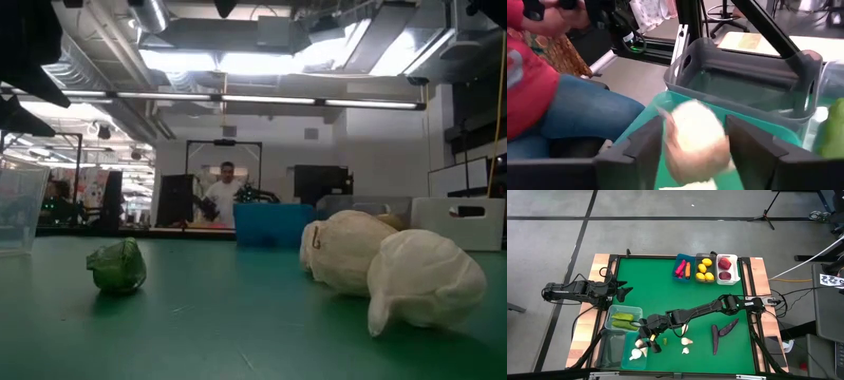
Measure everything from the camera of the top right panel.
To aim directly at the teal basket @ (x=781, y=133), the end effector must shift, in its own camera frame, down.
The lateral correction needed for the teal basket @ (x=781, y=133) is to the right.
Only counting the approach direction, the teal basket @ (x=781, y=133) is forward of the fingertip plane by 7 cm.
In this image, the depth of the white garlic bulb @ (x=693, y=140) is roughly 10 cm.
